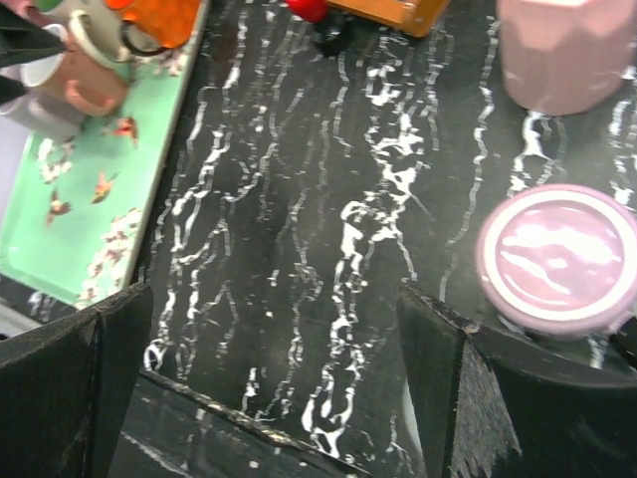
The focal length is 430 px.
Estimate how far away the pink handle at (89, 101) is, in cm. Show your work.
Physical size ≈ 5.8 cm
Opposite edges: (65, 89), (109, 111)
Apparent size = sqrt((109 - 65)^2 + (111 - 89)^2) = 49 px
Distance = focal length * physical size / apparent size = 430 * 5.8 / 49 = 50.9 cm
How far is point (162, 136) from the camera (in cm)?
53.0
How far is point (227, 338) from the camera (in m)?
0.428
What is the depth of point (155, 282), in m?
0.494
